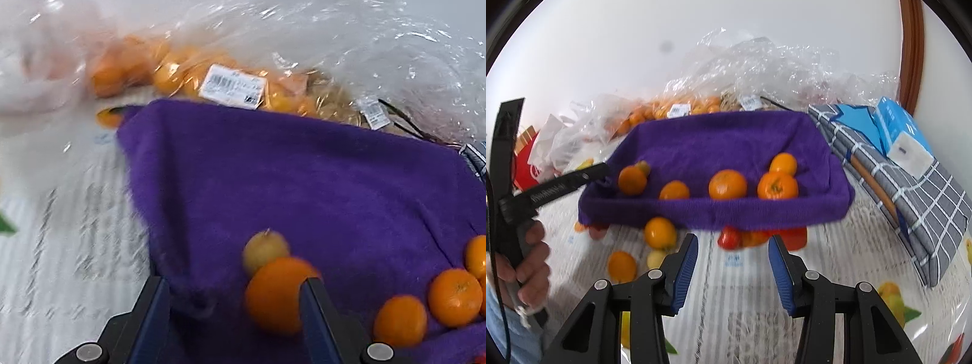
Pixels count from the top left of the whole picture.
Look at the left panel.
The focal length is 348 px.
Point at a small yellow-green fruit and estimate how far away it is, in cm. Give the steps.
Location: (265, 250)
Opposite edges: (243, 261), (284, 238)
Span in the image = √((284 − 243)² + (261 − 238)²) = 47 px
Physical span ≈ 2.6 cm
Depth = focal length × physical span ÷ span in the image = 348 × 2.6 ÷ 47 = 19.3 cm
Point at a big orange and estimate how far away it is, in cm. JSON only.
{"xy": [278, 296], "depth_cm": 15.2}
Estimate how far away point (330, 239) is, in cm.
23.2
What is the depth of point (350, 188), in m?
0.28
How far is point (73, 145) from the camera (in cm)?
24.3
